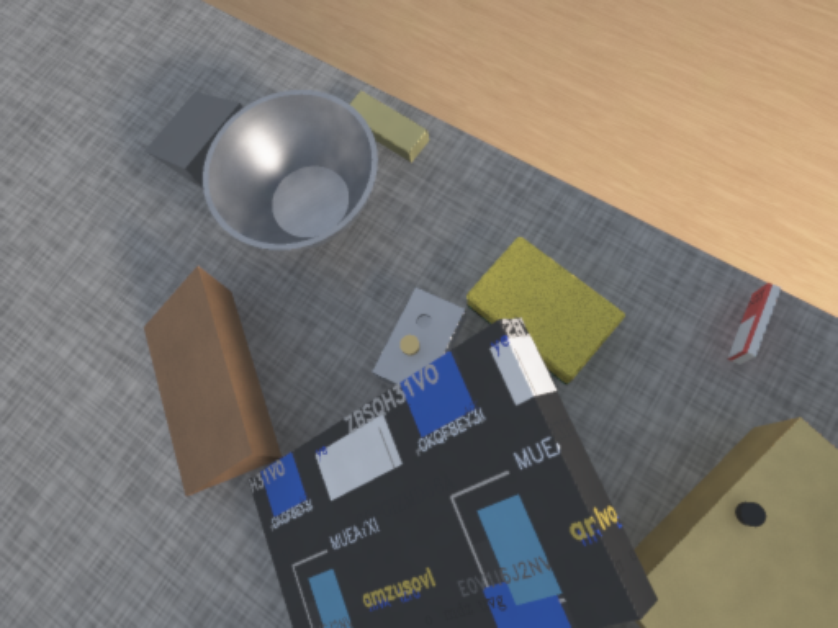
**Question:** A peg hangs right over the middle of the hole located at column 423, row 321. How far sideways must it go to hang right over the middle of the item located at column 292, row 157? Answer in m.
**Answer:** 0.152

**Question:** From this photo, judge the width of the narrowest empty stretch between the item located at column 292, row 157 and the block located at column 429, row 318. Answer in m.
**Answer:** 0.068

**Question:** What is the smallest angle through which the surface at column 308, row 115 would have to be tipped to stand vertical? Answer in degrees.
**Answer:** 25

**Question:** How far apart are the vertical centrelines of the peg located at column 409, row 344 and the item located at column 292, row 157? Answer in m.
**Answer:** 0.161

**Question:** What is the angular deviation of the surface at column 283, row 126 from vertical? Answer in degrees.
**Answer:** 28

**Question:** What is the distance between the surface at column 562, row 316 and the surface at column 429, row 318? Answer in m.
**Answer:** 0.099

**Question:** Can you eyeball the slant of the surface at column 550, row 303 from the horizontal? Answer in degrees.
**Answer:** 0

